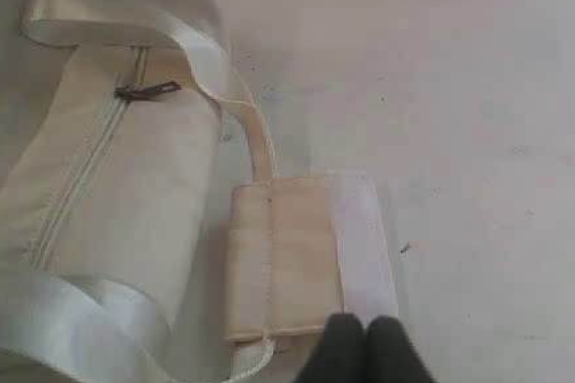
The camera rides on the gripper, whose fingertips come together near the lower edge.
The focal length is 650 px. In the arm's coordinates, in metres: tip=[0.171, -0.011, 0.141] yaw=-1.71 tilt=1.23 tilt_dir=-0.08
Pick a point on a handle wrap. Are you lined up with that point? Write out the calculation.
Handle wrap: at (290, 260)
Where the gripper would land if it went straight down: below the image
Gap right in the image ≈ -0.056 m
Gap up in the image ≈ 0.153 m
Image right, in the arm's axes = (cos(yaw), sin(yaw)) = (cos(-1.71), sin(-1.71)) = (-0.139, -0.990)
Image up, in the arm's axes = (-sin(yaw), cos(yaw)) = (0.990, -0.139)
Move = gap right × image right + gap up × image up = -0.056 × (-0.139, -0.990) + 0.153 × (0.990, -0.139) = (0.159, 0.034) m
Target = tip + move = (0.171, -0.011) + (0.159, 0.034) = (0.330, 0.023) m
Distance to move = √(0.159² + 0.034²) = 0.163 m
Lined up (within 0.02 m)? 0.163 ≥ 0.02, so no
